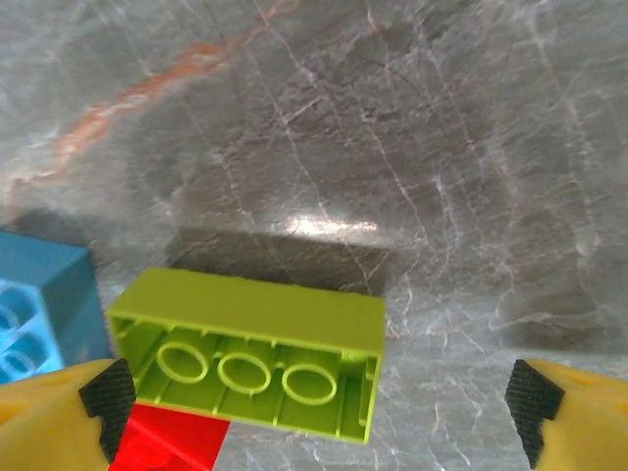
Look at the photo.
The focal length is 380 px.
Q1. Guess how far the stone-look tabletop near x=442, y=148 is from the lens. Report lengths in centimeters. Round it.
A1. 8 cm

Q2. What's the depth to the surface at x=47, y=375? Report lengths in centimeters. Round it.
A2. 8 cm

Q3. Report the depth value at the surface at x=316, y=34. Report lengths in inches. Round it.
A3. 3 in

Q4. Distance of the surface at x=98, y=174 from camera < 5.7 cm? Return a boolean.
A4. False

